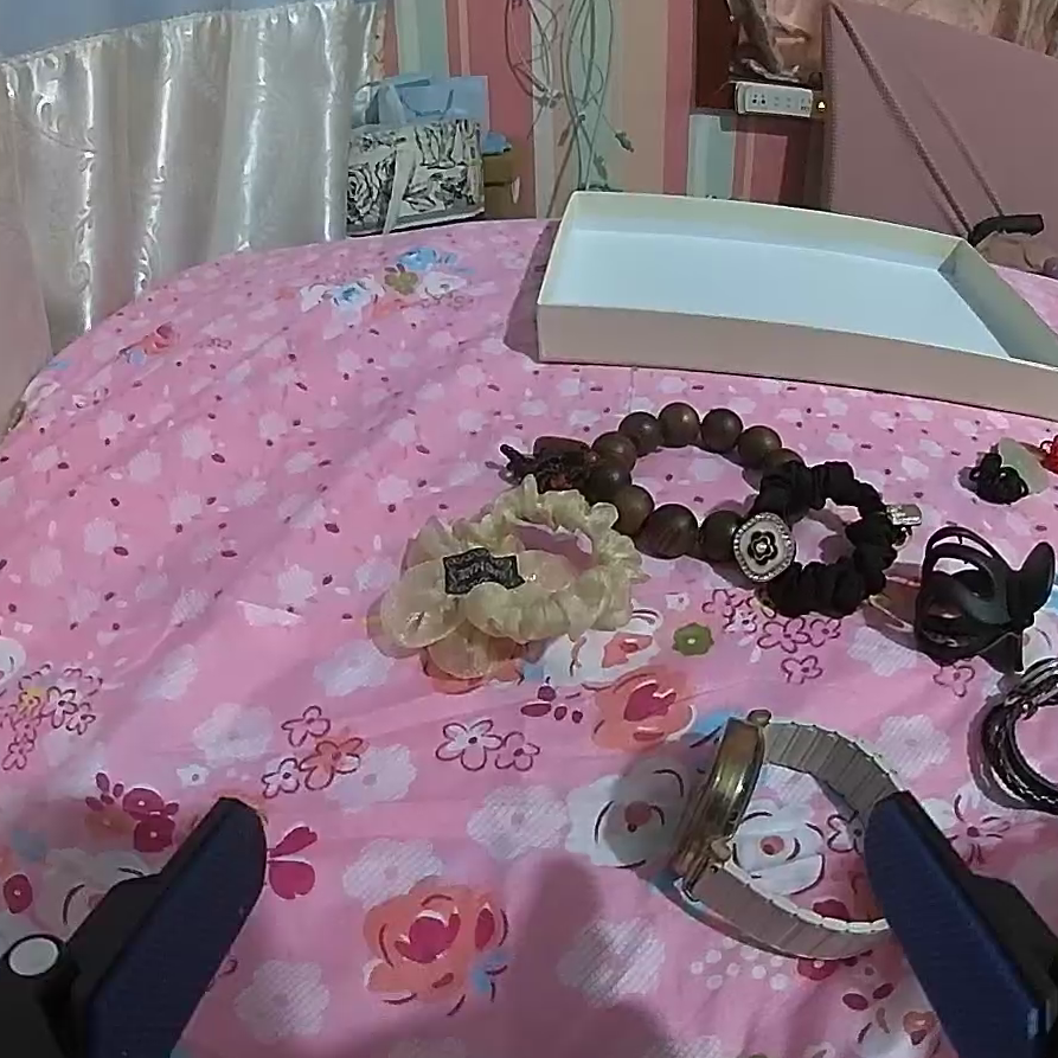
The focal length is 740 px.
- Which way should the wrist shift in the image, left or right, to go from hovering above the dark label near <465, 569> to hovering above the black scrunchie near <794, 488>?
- Right
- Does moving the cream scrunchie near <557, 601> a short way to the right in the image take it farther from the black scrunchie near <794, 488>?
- No
